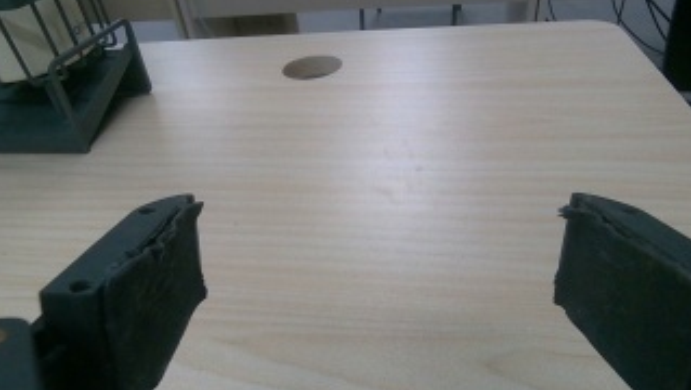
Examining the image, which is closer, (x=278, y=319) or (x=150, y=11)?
(x=278, y=319)

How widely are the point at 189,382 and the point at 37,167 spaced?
216 millimetres

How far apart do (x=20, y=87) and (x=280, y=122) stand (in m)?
0.202

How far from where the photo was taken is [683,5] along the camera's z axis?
112.2cm

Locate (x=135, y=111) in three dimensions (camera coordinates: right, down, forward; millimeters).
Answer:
(-161, -64, 357)

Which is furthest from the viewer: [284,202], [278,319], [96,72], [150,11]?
[150,11]

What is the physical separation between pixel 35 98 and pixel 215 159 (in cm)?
15.7

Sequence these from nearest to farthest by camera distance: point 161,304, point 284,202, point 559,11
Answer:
point 161,304
point 284,202
point 559,11

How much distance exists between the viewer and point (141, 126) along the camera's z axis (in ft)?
1.102

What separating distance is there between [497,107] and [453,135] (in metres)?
0.045

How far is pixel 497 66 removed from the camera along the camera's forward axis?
0.360 metres

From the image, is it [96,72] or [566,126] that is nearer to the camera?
[566,126]

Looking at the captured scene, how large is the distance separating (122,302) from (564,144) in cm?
25.8

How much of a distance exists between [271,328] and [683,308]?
14.6 cm

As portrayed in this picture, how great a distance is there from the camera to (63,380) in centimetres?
6.4

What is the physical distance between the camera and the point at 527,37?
0.399 meters

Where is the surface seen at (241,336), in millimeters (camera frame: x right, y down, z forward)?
(-41, 55, 184)

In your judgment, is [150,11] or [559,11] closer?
[559,11]

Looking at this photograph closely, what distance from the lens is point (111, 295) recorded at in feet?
0.208

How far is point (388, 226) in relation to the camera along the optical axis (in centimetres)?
22.6

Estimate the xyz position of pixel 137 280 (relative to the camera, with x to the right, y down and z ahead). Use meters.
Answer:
(-0.031, 0.013, 0.070)

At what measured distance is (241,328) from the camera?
0.613 feet

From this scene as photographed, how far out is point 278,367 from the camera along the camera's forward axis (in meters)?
0.171
